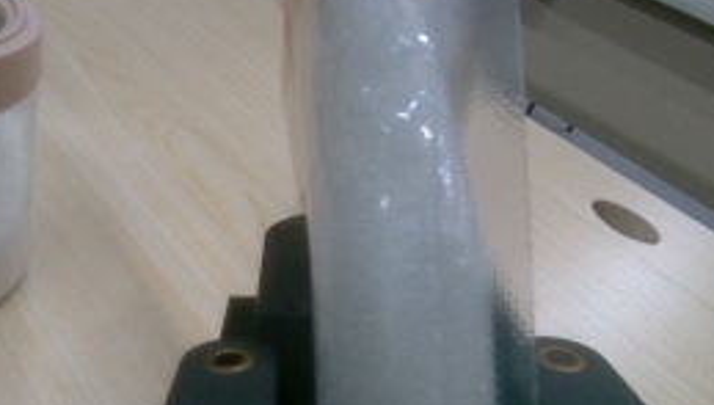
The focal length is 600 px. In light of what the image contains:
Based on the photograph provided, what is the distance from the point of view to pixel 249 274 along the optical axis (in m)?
0.248

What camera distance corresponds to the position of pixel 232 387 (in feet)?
0.226

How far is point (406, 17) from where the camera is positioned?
0.068m

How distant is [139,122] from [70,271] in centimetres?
12.3

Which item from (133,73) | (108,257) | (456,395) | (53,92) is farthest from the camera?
(133,73)

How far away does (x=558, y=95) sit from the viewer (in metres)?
1.009

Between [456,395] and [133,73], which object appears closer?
[456,395]

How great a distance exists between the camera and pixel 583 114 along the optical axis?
0.997 meters

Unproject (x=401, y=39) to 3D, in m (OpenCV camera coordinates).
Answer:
(0.005, -0.018, 0.068)

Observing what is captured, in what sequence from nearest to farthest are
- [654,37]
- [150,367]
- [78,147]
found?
1. [150,367]
2. [78,147]
3. [654,37]

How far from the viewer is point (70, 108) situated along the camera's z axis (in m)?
0.305

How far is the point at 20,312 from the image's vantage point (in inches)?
7.57

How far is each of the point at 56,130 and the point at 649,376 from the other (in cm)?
30.7

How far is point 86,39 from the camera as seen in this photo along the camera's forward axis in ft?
1.232

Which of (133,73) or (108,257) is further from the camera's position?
(133,73)

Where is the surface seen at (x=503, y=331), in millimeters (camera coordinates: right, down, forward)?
(16, 14, 66)

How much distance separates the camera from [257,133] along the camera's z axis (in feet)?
1.152

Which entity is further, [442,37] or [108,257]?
[108,257]

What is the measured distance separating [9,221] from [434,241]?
0.533 ft

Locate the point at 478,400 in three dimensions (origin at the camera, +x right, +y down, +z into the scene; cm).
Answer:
(1.3, 2.1, 6.4)

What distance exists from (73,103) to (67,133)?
0.108 ft

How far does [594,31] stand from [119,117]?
0.814 meters

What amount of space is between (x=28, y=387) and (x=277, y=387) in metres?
0.140
